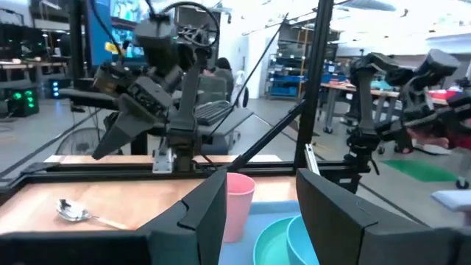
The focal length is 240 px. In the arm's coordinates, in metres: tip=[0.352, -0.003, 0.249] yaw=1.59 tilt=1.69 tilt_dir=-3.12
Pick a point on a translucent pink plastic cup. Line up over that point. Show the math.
Translucent pink plastic cup: pixel (241, 183)
Spot straight below the gripper: below the image
Error right in the image ≈ 0.008 m
Error up in the image ≈ 0.327 m
Image right, in the arm's axes = (cos(yaw), sin(yaw)) = (cos(1.59), sin(1.59)) = (-0.019, 1.000)
Image up, in the arm's axes = (-sin(yaw), cos(yaw)) = (-1.000, -0.019)
Move = error right × image right + error up × image up = 0.008 × (-0.019, 1.000) + 0.327 × (-1.000, -0.019) = (-0.327, 0.002) m
Goal = tip + move = (0.352, -0.003) + (-0.327, 0.002) = (0.025, -0.001) m
Length of the move = √((-0.327)² + 0.002²) = 0.327 m
Lined up already (within 0.02 m)? 0.327 ≥ 0.02, so no
